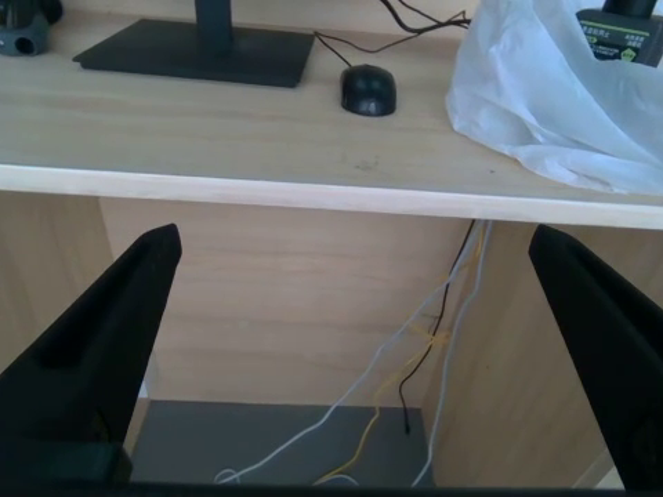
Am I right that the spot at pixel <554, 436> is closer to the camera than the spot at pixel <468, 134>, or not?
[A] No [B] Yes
A
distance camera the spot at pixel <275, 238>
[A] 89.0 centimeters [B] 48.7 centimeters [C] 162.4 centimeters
A
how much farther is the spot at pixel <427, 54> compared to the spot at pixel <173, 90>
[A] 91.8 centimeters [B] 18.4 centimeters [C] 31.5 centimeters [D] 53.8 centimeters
B
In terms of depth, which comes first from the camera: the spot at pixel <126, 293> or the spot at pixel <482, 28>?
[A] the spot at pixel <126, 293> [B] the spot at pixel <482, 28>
A
